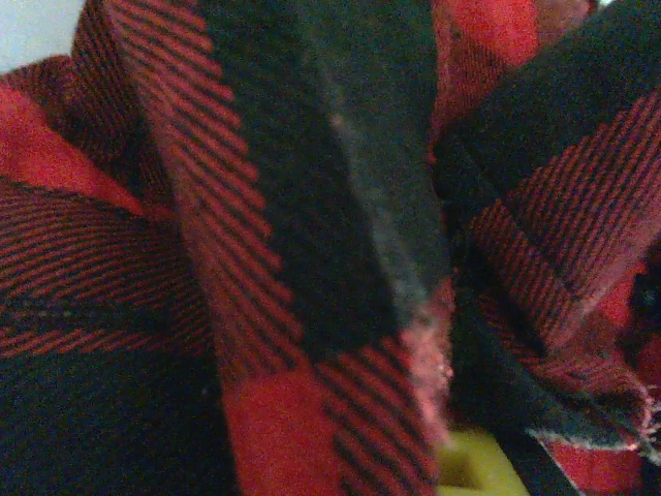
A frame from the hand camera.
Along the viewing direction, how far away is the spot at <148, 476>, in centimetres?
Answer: 5.1 centimetres
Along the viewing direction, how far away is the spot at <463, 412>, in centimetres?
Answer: 6.6 centimetres
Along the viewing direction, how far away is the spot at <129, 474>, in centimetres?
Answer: 5.1 centimetres
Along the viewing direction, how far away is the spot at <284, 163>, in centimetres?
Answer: 4.7 centimetres
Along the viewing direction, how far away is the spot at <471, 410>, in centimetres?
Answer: 6.6 centimetres
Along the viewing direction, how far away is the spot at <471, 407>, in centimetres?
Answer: 6.7 centimetres
